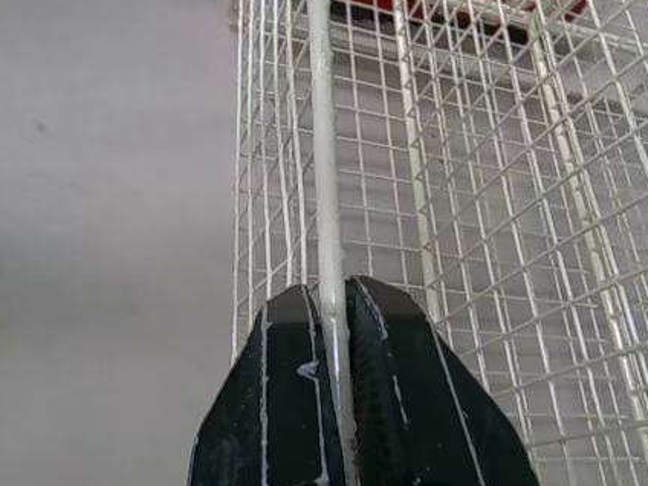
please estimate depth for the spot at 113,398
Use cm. 17.2 cm
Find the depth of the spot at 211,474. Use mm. 61 mm
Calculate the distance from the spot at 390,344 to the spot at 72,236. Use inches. 5.7 in
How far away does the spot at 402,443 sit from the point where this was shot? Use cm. 6.3 cm
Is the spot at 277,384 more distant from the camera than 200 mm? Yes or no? No
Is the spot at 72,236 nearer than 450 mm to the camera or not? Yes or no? Yes
